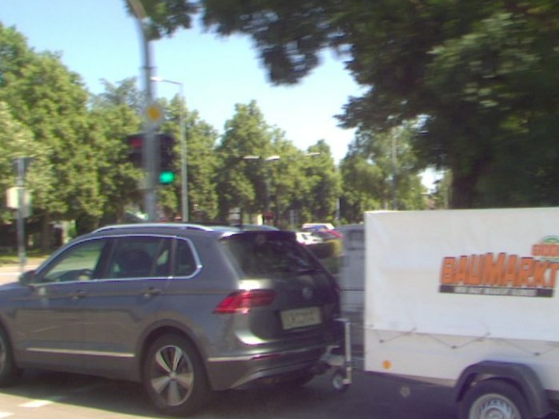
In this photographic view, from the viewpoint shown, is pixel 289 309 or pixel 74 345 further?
pixel 74 345

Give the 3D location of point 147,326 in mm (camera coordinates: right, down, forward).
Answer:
(-1146, 992, 6943)

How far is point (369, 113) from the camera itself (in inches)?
1440

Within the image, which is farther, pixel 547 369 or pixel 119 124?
pixel 119 124

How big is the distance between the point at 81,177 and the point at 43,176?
8372mm

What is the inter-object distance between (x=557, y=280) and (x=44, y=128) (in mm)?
54674

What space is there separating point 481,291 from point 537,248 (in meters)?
0.50

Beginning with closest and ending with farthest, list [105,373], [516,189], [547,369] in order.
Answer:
[547,369] < [105,373] < [516,189]

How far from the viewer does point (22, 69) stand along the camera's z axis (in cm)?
7131

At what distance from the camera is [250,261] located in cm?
660

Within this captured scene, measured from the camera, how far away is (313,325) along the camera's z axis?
6685 mm

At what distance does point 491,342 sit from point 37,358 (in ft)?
15.4

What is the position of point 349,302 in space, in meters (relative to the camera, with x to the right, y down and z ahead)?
(0.64, 0.82, 7.11)

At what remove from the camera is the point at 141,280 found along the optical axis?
23.6ft

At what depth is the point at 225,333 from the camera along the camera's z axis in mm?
6436

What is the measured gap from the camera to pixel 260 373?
6.37m

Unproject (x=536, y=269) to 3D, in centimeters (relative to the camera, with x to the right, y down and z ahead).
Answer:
(174, 39, 518)

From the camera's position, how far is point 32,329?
7.99m

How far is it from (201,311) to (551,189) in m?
7.29

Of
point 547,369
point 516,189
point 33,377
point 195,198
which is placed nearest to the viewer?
point 547,369

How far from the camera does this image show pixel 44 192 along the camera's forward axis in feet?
168

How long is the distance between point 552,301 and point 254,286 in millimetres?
2404
